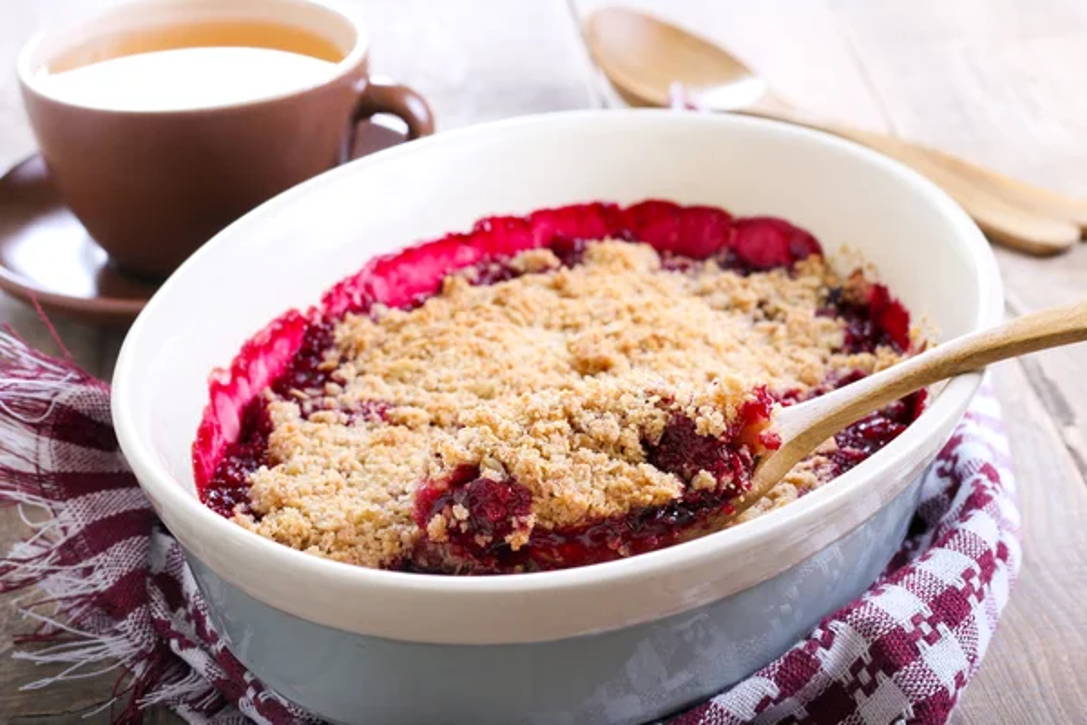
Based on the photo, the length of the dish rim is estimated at 185 millimetres.
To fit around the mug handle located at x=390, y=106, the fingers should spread 24 millimetres.
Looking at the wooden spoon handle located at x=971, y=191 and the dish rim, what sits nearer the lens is the dish rim.
